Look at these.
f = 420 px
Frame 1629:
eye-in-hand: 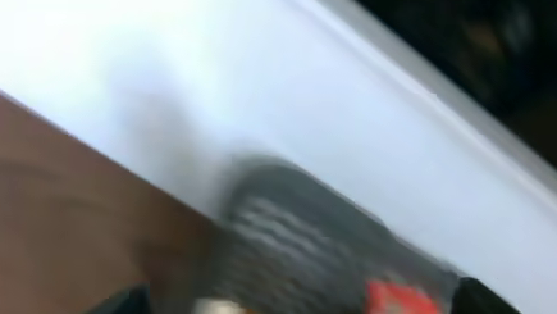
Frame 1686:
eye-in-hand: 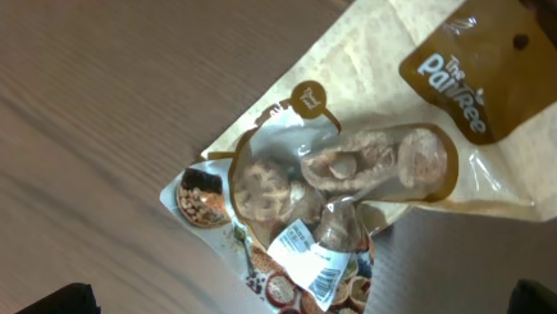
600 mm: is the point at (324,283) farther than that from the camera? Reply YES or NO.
NO.

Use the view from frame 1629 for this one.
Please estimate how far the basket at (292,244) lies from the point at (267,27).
~227 mm.

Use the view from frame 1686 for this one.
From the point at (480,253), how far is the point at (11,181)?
~380 mm.

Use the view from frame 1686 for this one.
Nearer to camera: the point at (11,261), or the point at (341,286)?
The point at (341,286).

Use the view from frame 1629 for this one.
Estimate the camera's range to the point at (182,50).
~465 mm.

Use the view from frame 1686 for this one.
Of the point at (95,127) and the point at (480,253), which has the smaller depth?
The point at (480,253).

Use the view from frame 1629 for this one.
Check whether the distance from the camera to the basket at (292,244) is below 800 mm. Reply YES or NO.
YES.

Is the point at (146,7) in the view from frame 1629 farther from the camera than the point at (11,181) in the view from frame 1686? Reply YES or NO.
YES.

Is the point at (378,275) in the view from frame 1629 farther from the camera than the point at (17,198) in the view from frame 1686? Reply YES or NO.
YES.

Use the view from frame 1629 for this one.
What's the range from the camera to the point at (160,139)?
~562 mm.

